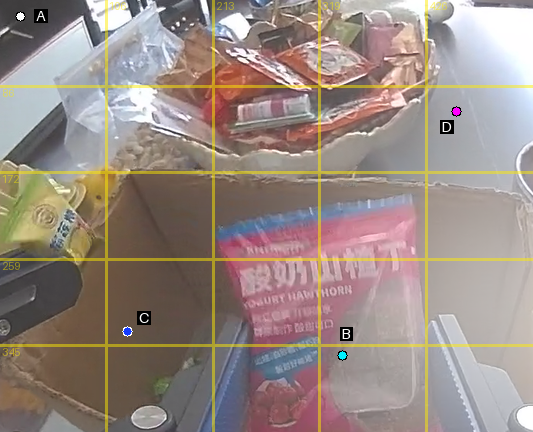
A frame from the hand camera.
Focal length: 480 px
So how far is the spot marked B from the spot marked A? 192.1 centimeters or so.
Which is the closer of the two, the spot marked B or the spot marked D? I'd say the spot marked B.
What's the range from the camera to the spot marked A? The spot marked A sits about 154.9 centimeters away.
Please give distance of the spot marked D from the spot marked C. Looks like 44.2 centimeters.
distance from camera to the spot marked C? Close to 29.1 centimeters.
